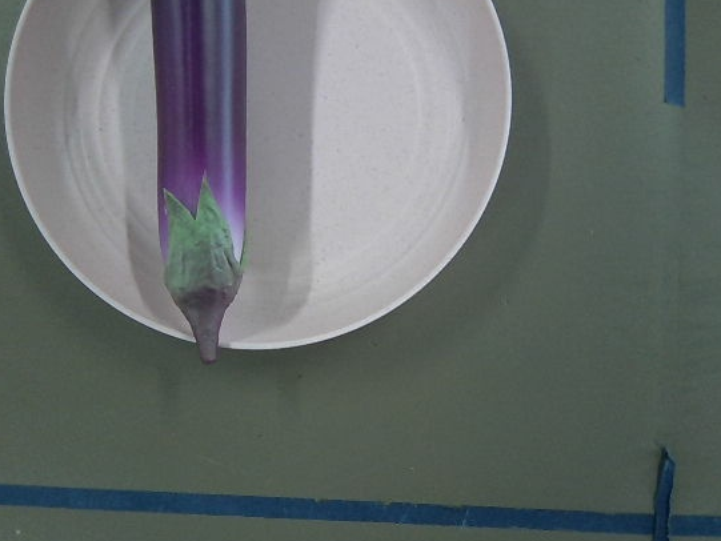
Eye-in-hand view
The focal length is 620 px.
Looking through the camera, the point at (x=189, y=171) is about 25.6 cm away.
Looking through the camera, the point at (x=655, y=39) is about 30.3 cm away.
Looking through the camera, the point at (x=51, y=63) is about 29.1 cm away.
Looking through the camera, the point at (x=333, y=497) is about 29.7 cm away.
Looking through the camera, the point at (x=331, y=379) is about 29.9 cm away.
